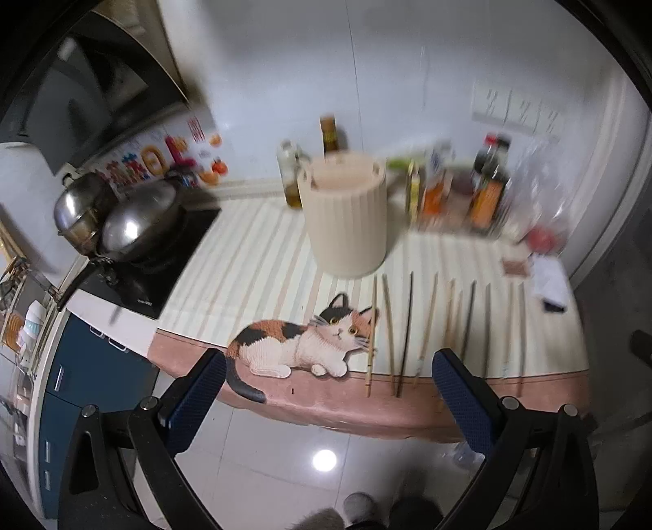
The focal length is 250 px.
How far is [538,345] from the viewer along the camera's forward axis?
33.6cm

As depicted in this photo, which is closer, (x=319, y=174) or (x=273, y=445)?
(x=319, y=174)

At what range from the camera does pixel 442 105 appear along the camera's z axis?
407 mm

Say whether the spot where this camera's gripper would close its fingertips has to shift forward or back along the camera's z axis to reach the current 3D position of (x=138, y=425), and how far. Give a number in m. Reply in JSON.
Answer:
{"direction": "back", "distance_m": 0.078}

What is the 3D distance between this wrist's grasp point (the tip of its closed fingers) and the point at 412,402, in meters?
0.291

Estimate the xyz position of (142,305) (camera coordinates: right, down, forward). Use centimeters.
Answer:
(-49.2, 7.8, 52.2)

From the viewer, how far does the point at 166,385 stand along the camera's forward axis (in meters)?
1.141

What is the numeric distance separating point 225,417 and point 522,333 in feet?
4.070

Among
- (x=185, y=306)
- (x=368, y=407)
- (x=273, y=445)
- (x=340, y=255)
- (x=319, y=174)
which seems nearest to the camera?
(x=368, y=407)

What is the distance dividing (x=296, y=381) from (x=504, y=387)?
0.359 metres

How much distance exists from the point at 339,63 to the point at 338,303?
49.8cm

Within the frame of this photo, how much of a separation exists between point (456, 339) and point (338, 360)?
0.684 ft

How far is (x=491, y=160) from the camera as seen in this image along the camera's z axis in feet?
1.271

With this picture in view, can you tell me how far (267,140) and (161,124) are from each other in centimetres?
36.3

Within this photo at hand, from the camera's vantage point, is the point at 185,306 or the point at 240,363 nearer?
the point at 240,363

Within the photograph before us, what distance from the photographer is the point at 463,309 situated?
0.414m

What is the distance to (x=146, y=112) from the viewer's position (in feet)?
1.333

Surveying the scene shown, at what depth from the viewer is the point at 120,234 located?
0.474 meters

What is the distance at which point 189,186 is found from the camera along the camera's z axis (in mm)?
739

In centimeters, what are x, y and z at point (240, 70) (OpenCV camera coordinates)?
(-20.2, -47.4, 40.3)

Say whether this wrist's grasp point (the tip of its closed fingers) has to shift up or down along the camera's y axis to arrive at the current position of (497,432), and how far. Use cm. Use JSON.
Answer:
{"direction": "down", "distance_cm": 1.7}

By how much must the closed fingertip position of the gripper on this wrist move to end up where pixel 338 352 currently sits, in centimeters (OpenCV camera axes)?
(1.7, 9.3, 27.5)

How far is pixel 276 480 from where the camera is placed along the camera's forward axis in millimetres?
815

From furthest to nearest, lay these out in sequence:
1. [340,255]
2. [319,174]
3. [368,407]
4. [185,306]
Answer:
[185,306]
[340,255]
[319,174]
[368,407]

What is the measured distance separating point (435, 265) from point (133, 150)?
1018 mm

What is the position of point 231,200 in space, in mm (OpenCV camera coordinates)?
(-308, -239, 724)

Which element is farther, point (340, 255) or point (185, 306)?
point (185, 306)
